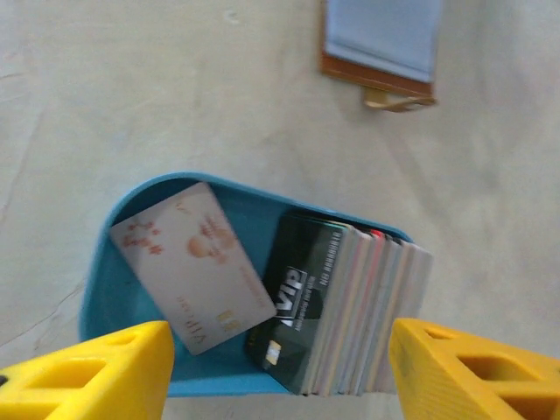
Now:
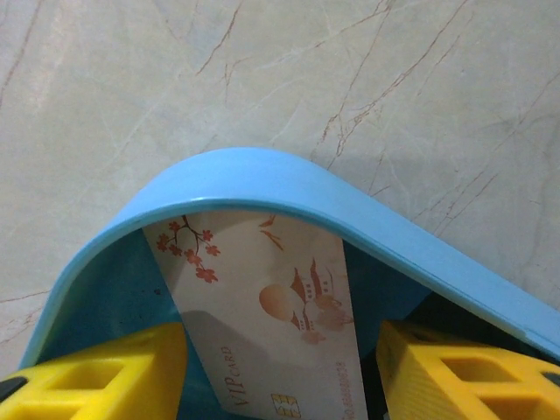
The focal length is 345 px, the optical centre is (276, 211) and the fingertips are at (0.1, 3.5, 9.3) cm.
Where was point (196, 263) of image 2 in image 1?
[148, 245]
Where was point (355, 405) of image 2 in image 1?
[260, 292]
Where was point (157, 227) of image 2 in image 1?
[120, 233]
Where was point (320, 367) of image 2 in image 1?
[233, 276]
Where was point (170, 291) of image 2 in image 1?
[136, 274]
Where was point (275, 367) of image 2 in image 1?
[211, 293]
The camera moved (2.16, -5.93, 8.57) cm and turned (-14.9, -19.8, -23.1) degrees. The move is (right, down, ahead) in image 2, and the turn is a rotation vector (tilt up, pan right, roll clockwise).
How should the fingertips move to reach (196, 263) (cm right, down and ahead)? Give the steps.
In image 1: (148, 245)
Lens distortion: small
With the camera's turn undone = (148, 245) rotated by (14.9, 19.8, 23.1) degrees = (284, 129)
Shift in y = 129 - 263 = -134 px
Pixels from centre = 129 - 211 = -82 px
Depth = (focal length * move down - pixels from centre * move ahead) / shift = (345 * (-5.93) - (-82) * 8.57) / (-134) = (-2045.85 - (-702.74)) / (-134) = -1343.11 / (-134) = 10.0 cm
Right of the camera = (x - centre x) * depth / focal length = (196 - 276) * 10.0 / 345 = -2.3 cm
Down from the camera = (y - centre y) * depth / focal length = (263 - 211) * 10.0 / 345 = 1.5 cm
From the fingertips = (right, down, depth) - fingertips = (-2.3, 1.5, 10.0) - (0.1, 3.5, 9.3) = (-2.4, -2.0, 0.7) cm
Between the fingers? no
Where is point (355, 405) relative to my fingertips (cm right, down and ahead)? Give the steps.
In image 1: (260, 292)
Lens distortion: small
With the camera's turn undone = (260, 292) rotated by (14.9, 19.8, 23.1) degrees = (365, 215)
Shift in y = 215 - 405 = -190 px
Pixels from centre = 215 - 211 = 4 px
Depth = (focal length * move down - pixels from centre * move ahead) / shift = (345 * (-5.93) - 4 * 8.57) / (-190) = (-2045.85 - 34.28) / (-190) = -2080.13 / (-190) = 10.9 cm
Right of the camera = (x - centre x) * depth / focal length = (355 - 276) * 10.9 / 345 = 2.5 cm
Down from the camera = (y - centre y) * depth / focal length = (405 - 211) * 10.9 / 345 = 6.1 cm
From the fingertips = (right, down, depth) - fingertips = (2.5, 6.1, 10.9) - (0.1, 3.5, 9.3) = (2.4, 2.6, 1.6) cm
Between the fingers? no
